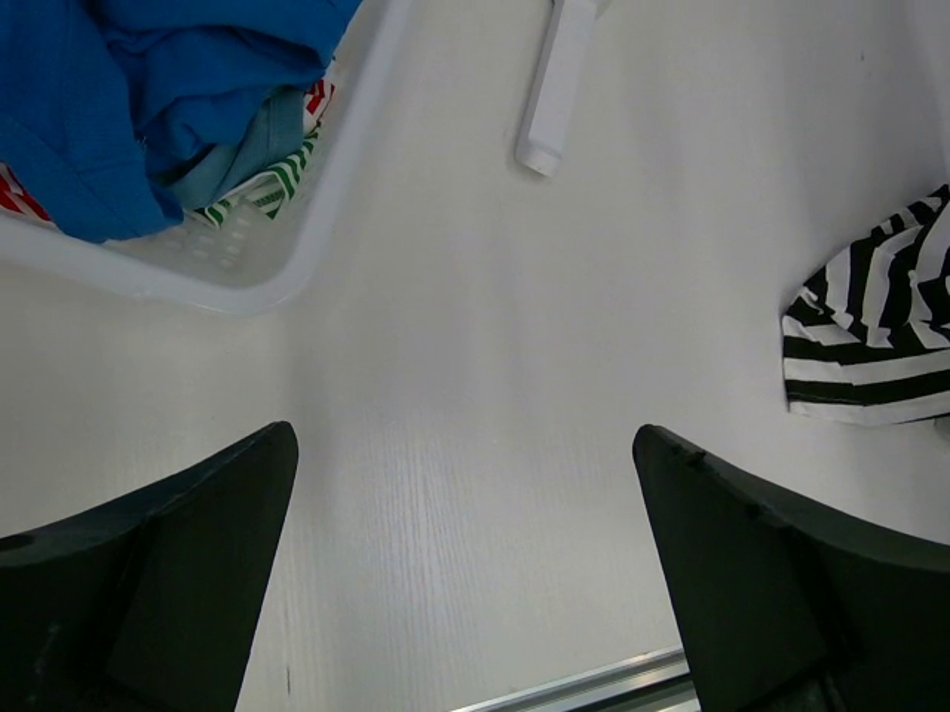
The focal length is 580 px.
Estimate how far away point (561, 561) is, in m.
0.397
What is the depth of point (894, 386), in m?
0.503
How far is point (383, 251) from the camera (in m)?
0.388
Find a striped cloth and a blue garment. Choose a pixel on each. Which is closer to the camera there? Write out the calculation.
Striped cloth: at (866, 327), depth: about 50.6 cm
Blue garment: at (275, 132), depth: about 31.2 cm
Compare the depths: 31.2 < 50.6
Answer: blue garment
